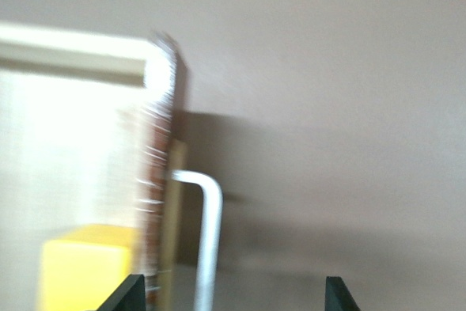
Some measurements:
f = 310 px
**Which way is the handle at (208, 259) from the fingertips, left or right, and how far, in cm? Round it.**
3 centimeters left, more or less.

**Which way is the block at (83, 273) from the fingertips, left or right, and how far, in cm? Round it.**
10 centimeters left, more or less.

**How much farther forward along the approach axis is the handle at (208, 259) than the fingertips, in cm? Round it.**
Approx. 8 centimeters.

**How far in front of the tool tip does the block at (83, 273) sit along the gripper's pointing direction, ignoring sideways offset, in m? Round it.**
Estimated 0.03 meters.

